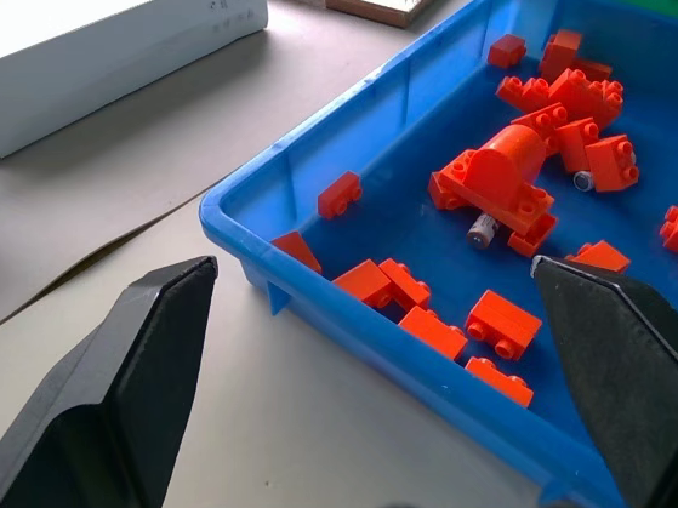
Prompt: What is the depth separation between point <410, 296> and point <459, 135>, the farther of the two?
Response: roughly 102 mm

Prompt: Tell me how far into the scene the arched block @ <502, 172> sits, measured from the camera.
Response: roughly 247 mm

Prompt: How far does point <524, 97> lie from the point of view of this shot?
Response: roughly 328 mm

